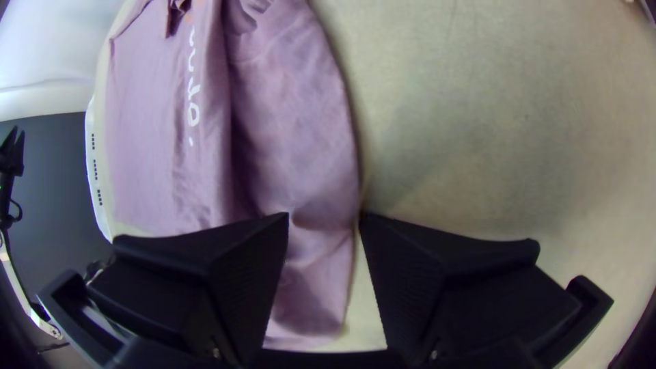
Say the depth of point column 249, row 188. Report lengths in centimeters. That's 13.0 cm.
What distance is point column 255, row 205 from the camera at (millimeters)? 130 mm from the camera.
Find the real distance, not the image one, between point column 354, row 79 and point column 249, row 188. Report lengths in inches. roughly 3.3 in
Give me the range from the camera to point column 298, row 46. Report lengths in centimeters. 11.4 cm, roughly.
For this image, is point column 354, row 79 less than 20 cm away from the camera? yep
